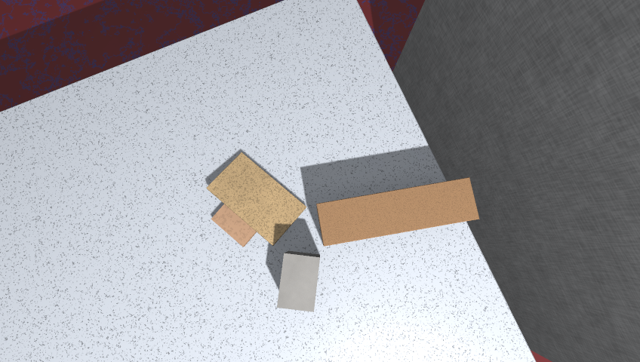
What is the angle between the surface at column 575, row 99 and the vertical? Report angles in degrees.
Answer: 0°.
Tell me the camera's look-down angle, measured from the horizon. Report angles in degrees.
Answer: 81°.
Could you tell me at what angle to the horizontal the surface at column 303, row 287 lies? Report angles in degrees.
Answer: 0°.
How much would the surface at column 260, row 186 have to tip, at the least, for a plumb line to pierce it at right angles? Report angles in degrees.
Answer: 9°.
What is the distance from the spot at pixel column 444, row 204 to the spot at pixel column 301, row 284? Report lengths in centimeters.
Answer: 22.5 centimetres.
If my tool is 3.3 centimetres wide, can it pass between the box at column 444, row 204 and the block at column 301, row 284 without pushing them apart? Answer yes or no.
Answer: No.
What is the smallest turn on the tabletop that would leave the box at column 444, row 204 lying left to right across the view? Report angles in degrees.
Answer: 10°.
